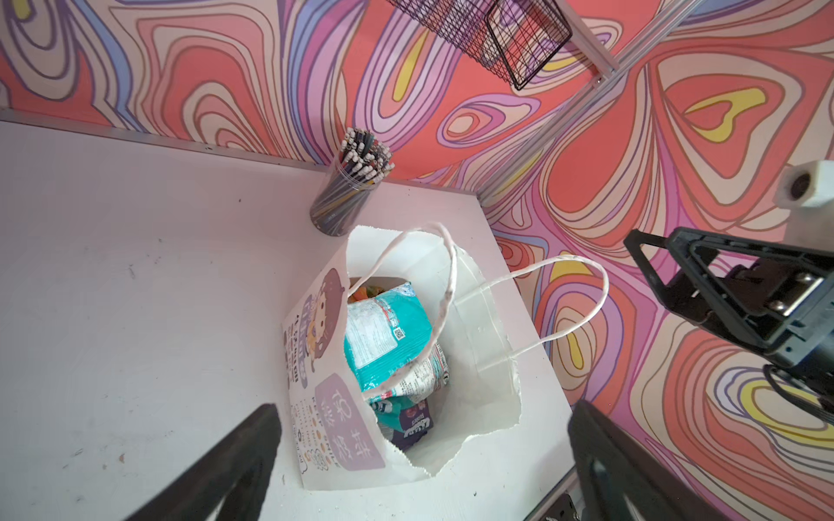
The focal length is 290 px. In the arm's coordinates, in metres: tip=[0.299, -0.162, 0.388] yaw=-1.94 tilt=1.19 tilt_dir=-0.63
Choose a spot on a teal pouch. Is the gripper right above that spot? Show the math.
Teal pouch: at (389, 326)
Going straight down, the gripper lands at: (240, 474)
Error right in the picture ≈ 0.075 m
Error up in the picture ≈ 0.113 m
Picture right, in the arm's axes = (cos(yaw), sin(yaw)) = (cos(-1.94), sin(-1.94)) = (-0.361, -0.933)
Picture up, in the arm's axes = (-sin(yaw), cos(yaw)) = (0.933, -0.361)
Move = error right * picture right + error up * picture up = 0.075 * (-0.361, -0.933) + 0.113 * (0.933, -0.361) = (0.078, -0.111) m
Target = tip + move = (0.299, -0.162) + (0.078, -0.111) = (0.377, -0.273) m
Length of the move = sqrt(0.078^2 + (-0.111)^2) = 0.136 m
Lined up (within 0.02 m)? 0.136 >= 0.02, so no
